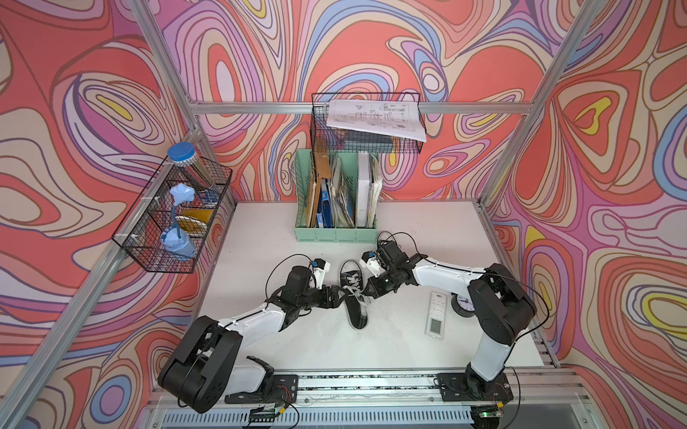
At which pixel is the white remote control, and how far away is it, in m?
(435, 320), 0.858 m
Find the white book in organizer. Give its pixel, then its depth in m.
(361, 222), 1.100 m
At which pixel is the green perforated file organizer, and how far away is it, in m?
(302, 233), 1.040 m
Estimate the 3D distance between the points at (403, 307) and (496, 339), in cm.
41.8
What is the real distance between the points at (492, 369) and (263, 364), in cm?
54.8
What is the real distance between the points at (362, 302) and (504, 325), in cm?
46.5
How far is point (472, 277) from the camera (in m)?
0.532
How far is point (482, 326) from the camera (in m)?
0.518
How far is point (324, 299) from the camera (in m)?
0.776
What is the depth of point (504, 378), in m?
0.764
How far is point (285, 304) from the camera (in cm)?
68.5
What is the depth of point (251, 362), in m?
0.645
